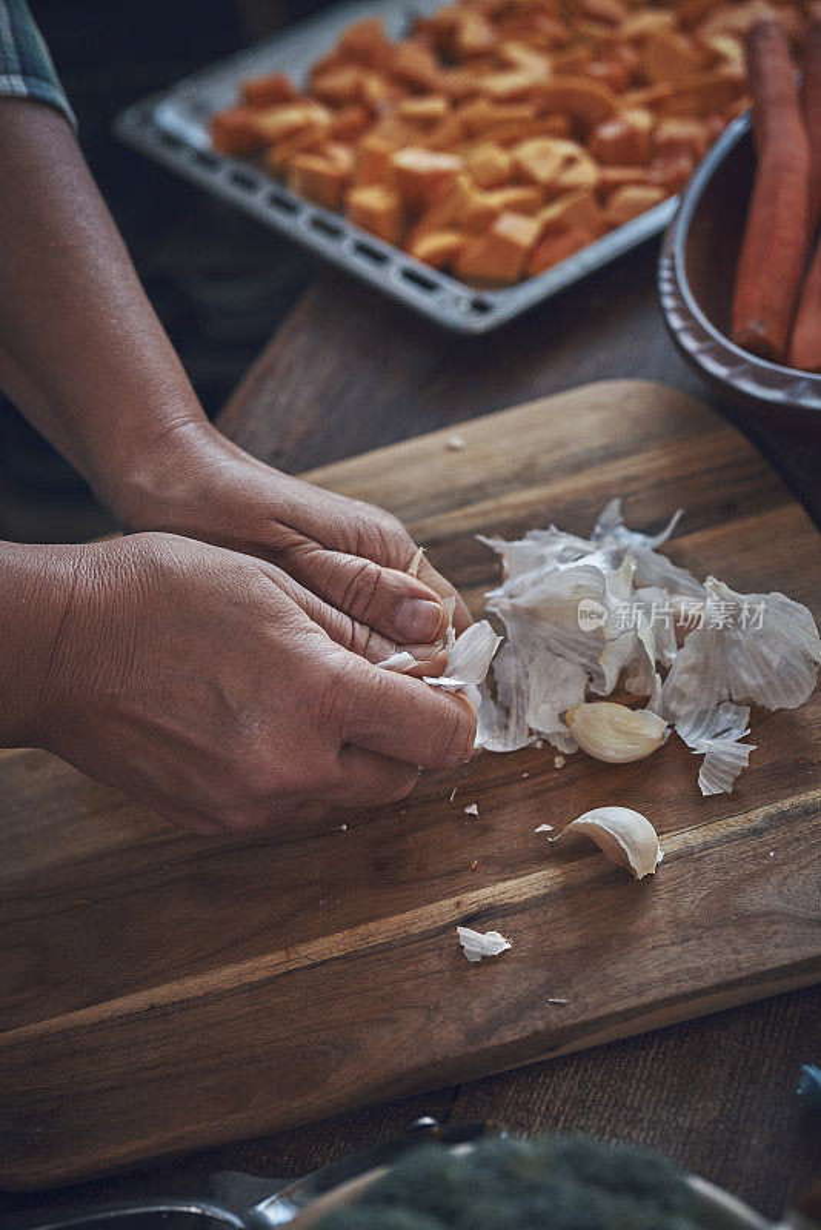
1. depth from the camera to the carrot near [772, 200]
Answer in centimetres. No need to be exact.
approximately 66 cm
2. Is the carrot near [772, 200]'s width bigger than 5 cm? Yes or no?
no
